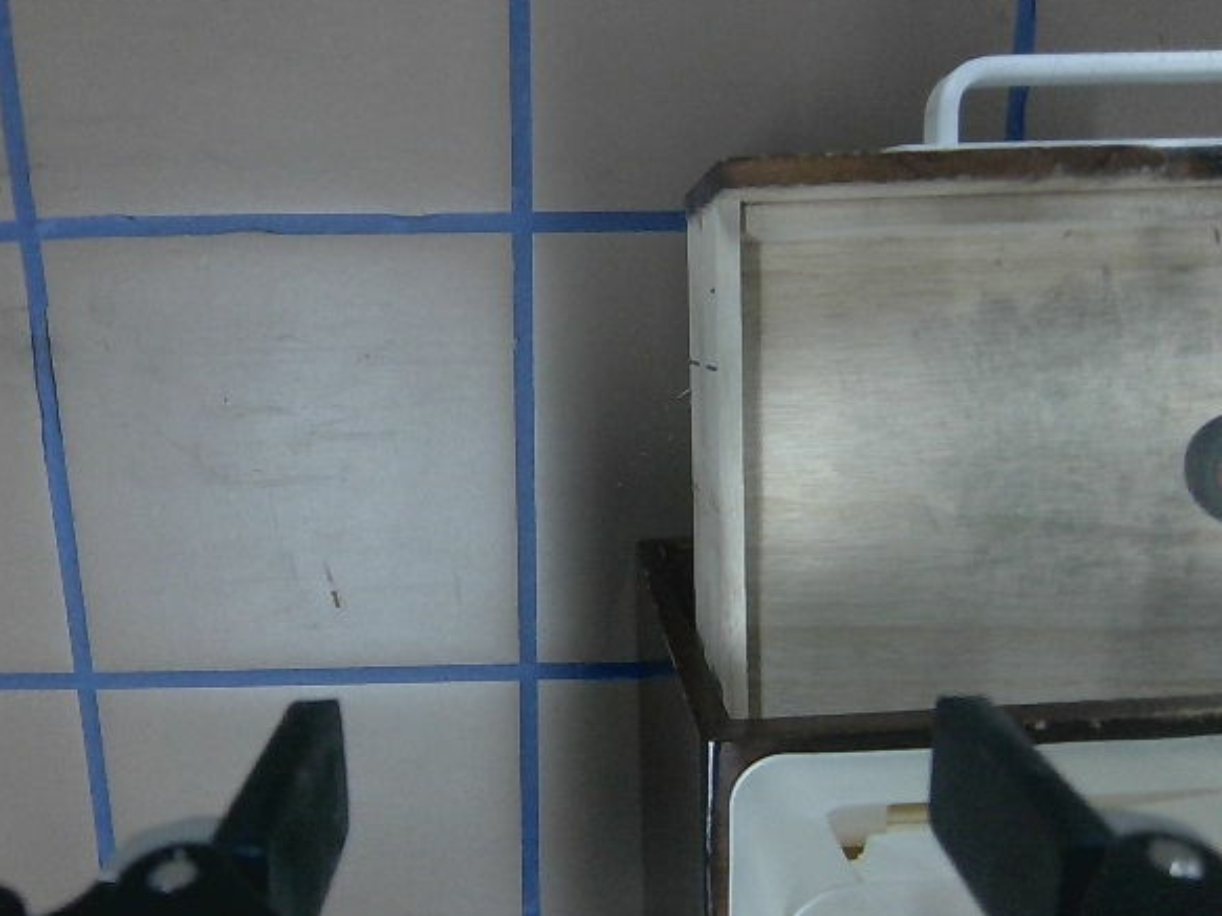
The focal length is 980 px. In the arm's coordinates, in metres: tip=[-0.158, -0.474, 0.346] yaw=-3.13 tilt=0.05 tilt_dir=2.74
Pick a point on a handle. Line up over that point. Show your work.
Handle: at (1061, 68)
Spot straight below the gripper: (577, 395)
Gap right in the image ≈ 0.180 m
Gap up in the image ≈ 0.136 m
Image right, in the arm's axes = (cos(yaw), sin(yaw)) = (cos(-3.13), sin(-3.13)) = (-1.000, -0.012)
Image up, in the arm's axes = (-sin(yaw), cos(yaw)) = (0.012, -1.000)
Move = gap right * image right + gap up * image up = 0.180 * (-1.000, -0.012) + 0.136 * (0.012, -1.000) = (-0.178, -0.138) m
Target = tip + move = (-0.158, -0.474) + (-0.178, -0.138) = (-0.336, -0.612) m
Distance to move = sqrt((-0.178)^2 + (-0.138)^2) = 0.225 m
Lined up already (within 0.02 m)? 0.225 >= 0.02, so no
